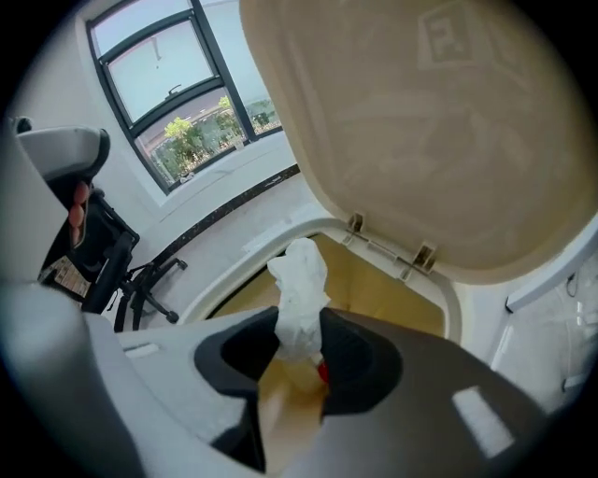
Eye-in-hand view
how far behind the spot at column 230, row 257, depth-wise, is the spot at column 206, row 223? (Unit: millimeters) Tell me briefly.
The spot at column 206, row 223 is 257 millimetres farther back.

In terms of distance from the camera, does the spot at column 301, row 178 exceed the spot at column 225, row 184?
Yes.

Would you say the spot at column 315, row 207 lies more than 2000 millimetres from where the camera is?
No.

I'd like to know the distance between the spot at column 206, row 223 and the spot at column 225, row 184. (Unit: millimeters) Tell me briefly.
Roughly 369 millimetres.

